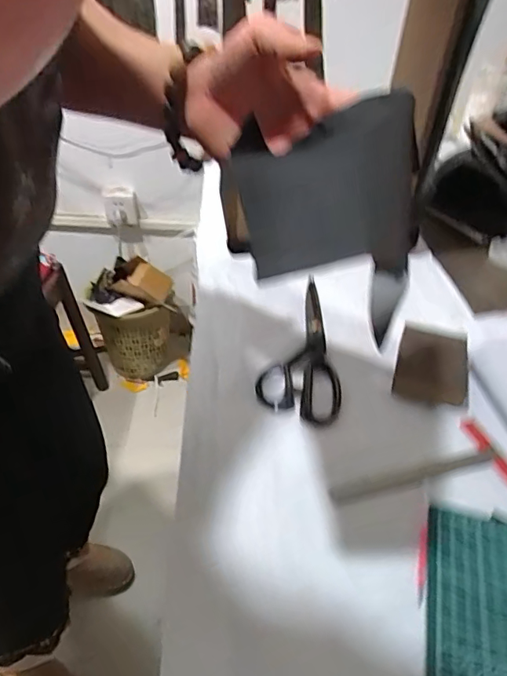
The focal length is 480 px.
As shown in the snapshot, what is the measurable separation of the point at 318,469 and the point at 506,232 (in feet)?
1.968

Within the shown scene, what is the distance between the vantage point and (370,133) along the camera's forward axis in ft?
1.011

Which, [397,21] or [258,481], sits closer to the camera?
[258,481]

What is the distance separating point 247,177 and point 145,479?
1.102 metres

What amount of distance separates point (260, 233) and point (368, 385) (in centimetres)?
29.4

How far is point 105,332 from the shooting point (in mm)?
1413

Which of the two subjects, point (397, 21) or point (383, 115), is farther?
point (397, 21)

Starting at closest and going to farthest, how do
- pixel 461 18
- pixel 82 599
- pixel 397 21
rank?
pixel 461 18 < pixel 397 21 < pixel 82 599

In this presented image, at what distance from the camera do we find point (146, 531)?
3.582 feet

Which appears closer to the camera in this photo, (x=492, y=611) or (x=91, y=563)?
(x=492, y=611)

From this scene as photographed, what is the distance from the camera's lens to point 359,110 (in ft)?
1.079

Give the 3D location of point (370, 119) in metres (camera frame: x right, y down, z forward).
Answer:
(0.074, -0.135, 0.317)

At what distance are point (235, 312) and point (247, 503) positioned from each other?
0.266 m

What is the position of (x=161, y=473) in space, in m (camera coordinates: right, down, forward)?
(-0.246, 0.365, 1.258)

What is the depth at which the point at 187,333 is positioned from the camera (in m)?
1.663

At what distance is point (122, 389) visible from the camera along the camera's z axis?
144.7cm

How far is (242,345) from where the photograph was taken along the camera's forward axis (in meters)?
0.531

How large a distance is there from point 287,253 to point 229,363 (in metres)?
0.284

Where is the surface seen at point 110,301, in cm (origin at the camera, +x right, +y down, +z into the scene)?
(-42.2, -10.2, 144.7)

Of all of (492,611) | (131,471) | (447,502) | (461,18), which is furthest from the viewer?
(131,471)

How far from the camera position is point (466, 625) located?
0.302 meters

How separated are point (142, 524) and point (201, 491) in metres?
0.830

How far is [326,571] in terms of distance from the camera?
32.9 cm
